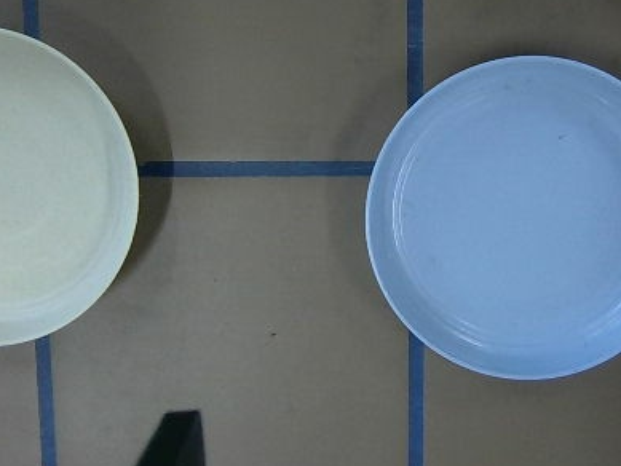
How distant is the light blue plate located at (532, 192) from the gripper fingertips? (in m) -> 0.331 meters.
